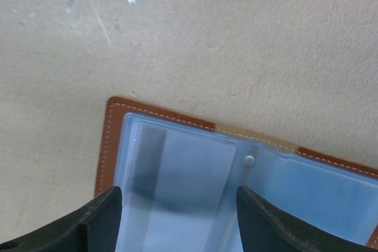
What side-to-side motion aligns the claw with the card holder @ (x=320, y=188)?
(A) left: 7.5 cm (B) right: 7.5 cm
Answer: (B) right: 7.5 cm
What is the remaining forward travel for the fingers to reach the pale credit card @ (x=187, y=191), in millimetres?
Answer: 8 mm
